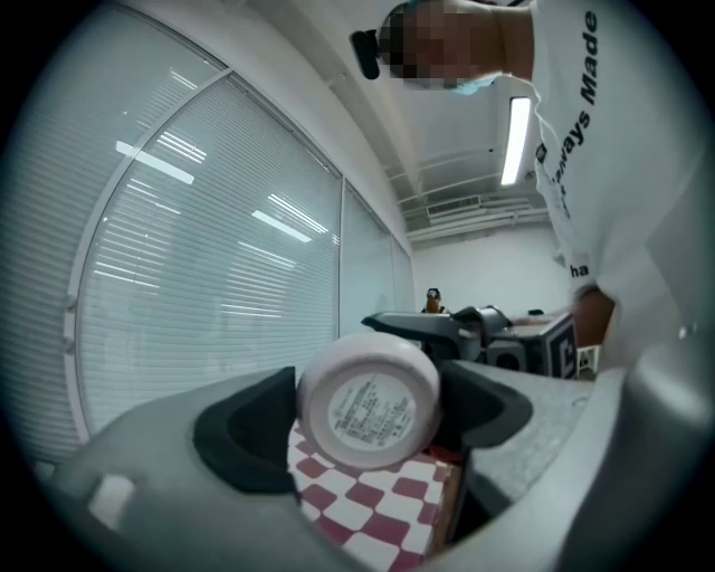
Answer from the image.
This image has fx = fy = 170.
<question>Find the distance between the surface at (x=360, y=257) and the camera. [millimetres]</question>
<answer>It's roughly 1323 millimetres from the lens.</answer>
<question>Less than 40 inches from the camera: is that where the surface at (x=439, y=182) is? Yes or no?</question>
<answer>no</answer>
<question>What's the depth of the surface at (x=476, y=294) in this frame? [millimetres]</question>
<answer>Roughly 2557 millimetres from the viewpoint.</answer>
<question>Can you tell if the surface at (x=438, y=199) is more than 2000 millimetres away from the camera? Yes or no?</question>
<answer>yes</answer>
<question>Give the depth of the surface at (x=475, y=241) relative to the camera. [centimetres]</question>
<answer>The surface at (x=475, y=241) sits about 275.3 centimetres away.</answer>
